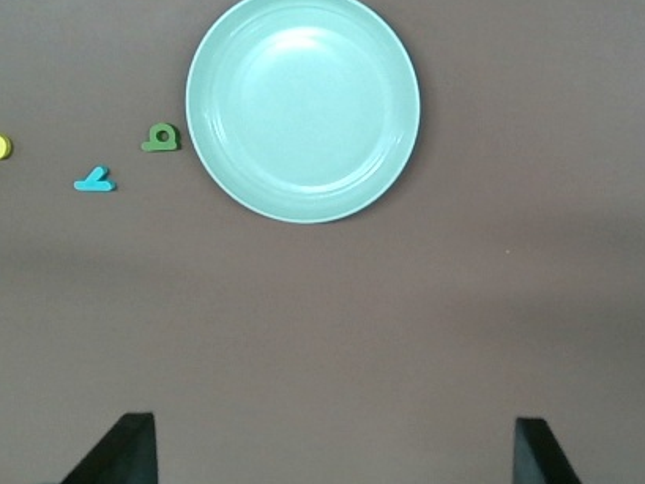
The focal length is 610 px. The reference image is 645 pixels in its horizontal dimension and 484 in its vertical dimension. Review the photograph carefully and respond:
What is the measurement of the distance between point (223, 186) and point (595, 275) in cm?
34.9

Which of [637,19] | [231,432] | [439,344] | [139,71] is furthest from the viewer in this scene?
[231,432]

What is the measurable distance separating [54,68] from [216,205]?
0.187m

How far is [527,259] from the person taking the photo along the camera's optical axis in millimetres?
552

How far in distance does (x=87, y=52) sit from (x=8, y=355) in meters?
0.316

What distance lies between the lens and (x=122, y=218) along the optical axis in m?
0.592

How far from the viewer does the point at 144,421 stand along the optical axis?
0.151 metres

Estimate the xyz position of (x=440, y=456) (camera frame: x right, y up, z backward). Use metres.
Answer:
(0.120, -0.217, -0.620)

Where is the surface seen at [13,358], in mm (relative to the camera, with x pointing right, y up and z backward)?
(-309, -116, -649)

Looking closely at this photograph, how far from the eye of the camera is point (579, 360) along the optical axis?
0.573 m

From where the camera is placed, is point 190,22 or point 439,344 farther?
point 439,344

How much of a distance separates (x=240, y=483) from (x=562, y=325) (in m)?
0.367

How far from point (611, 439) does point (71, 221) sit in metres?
0.566

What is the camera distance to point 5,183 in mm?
596

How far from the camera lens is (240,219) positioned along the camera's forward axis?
577mm

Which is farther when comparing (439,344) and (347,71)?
(439,344)

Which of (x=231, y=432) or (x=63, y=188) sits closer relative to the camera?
(x=63, y=188)

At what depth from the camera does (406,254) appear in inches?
22.28

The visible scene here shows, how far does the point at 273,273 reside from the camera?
1.930ft

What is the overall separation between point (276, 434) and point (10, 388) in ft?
0.906

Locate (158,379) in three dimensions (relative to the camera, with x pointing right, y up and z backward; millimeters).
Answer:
(-162, -136, -635)

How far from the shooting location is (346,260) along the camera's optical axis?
0.575 m

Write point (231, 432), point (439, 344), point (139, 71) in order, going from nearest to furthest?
point (139, 71)
point (439, 344)
point (231, 432)
